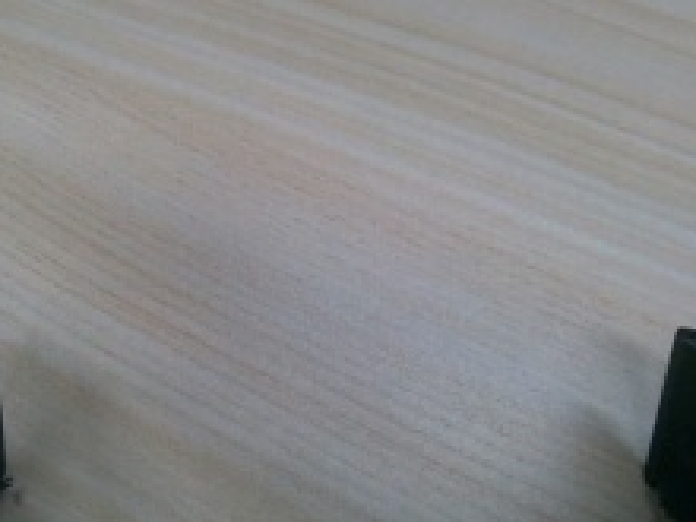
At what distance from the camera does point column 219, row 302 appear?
Estimated at 11.1 cm.

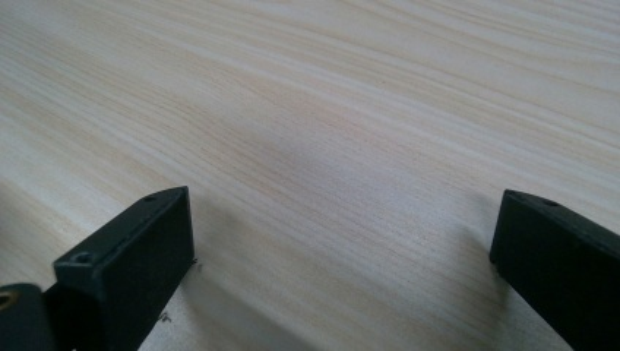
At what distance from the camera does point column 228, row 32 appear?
Estimated at 14.6 cm.

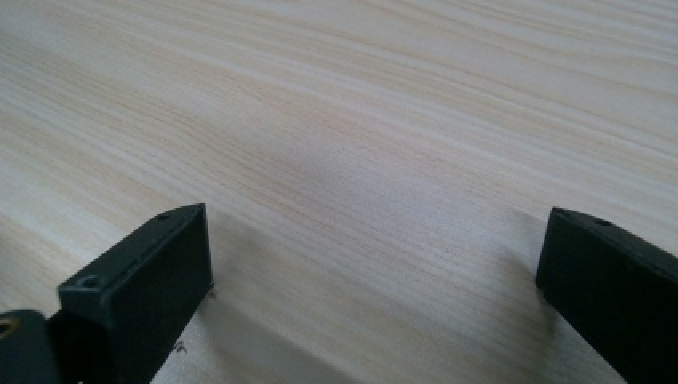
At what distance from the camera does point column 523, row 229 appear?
Estimated at 10.7 cm.

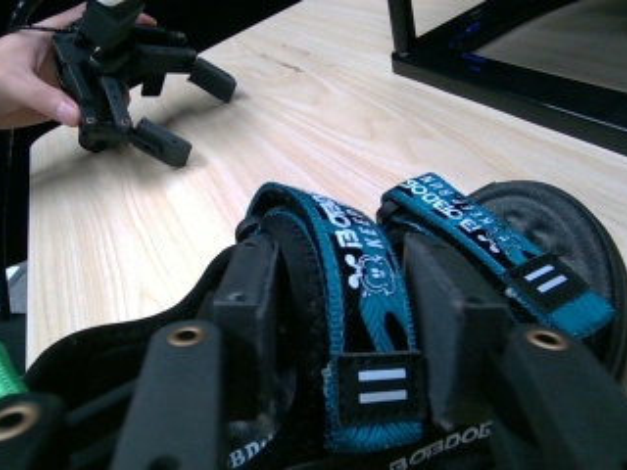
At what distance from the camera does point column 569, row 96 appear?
Estimated at 23.2 cm.

